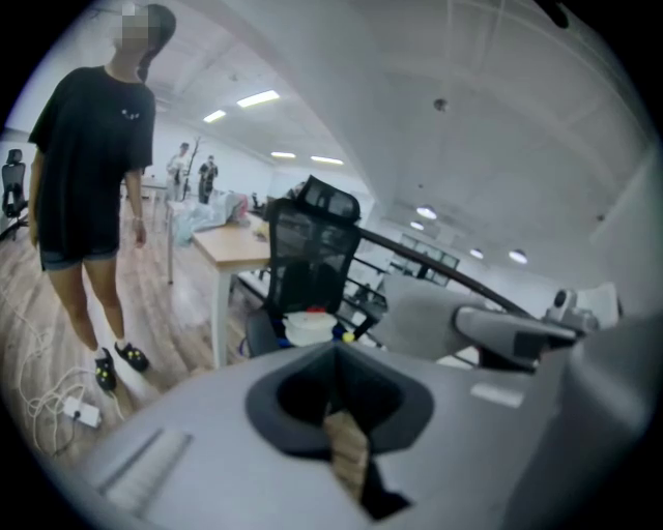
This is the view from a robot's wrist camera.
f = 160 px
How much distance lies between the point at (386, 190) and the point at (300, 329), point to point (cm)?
487.4 cm
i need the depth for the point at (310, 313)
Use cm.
76.4 cm
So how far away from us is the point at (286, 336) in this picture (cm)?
65.5 cm
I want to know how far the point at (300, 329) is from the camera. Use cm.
62.0 cm
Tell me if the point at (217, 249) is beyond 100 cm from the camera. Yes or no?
no
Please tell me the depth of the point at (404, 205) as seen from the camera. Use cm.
547.0 cm
